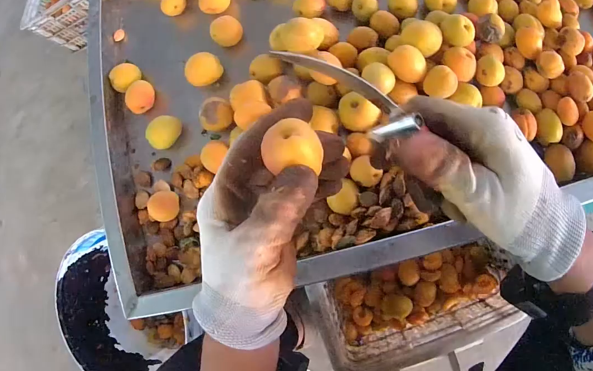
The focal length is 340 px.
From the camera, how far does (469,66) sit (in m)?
0.322

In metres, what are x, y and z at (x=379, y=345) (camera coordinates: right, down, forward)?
(0.155, 0.284, 0.556)

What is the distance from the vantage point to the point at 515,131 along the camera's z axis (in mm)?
163

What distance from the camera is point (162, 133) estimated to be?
0.400 m

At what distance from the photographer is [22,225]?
0.950 metres

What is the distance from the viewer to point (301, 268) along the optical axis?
33.3 cm

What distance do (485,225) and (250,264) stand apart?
5.32 inches

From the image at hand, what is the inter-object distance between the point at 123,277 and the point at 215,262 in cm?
23.1

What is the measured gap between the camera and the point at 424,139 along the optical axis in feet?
0.573

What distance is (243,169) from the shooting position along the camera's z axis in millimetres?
209

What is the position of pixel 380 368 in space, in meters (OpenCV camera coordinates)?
(0.136, 0.282, 0.469)

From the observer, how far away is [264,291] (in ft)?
0.654

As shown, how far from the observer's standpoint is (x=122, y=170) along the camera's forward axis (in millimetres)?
404

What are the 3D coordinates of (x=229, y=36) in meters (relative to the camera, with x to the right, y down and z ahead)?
(-0.083, -0.194, 0.405)

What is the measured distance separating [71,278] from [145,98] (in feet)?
1.248

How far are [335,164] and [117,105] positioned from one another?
13.85 inches
